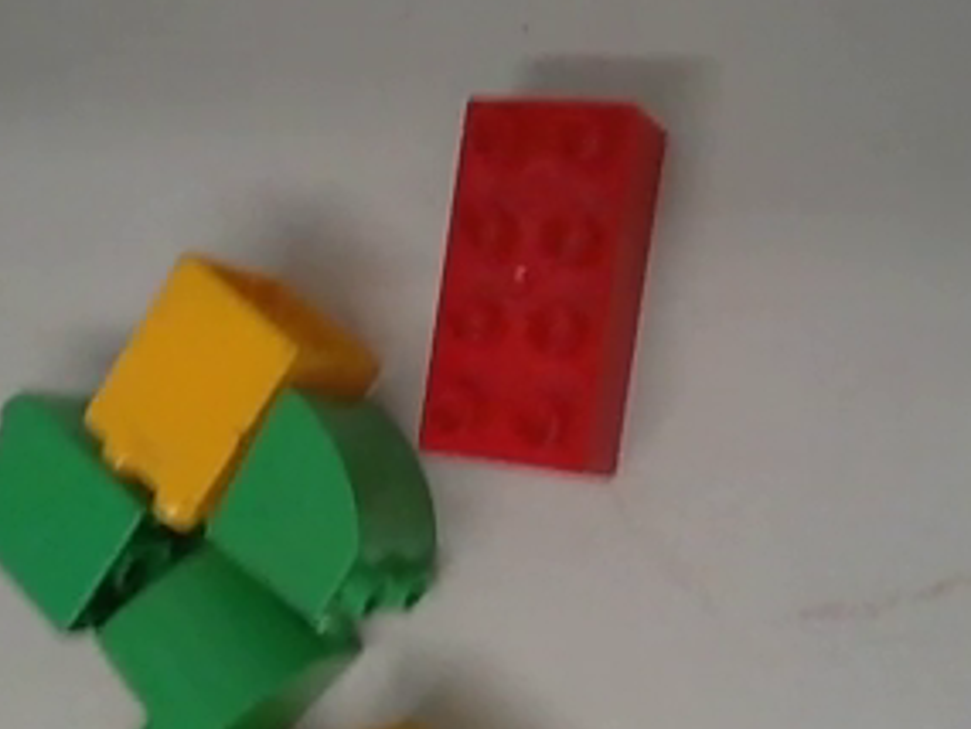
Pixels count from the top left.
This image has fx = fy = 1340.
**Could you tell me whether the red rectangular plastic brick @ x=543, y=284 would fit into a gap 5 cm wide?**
Yes.

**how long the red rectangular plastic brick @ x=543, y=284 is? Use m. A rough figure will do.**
From one end to the other, the red rectangular plastic brick @ x=543, y=284 is roughly 0.06 m.

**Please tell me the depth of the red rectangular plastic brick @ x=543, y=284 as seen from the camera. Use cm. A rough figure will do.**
In camera coordinates, the red rectangular plastic brick @ x=543, y=284 has a depth of 23 cm.

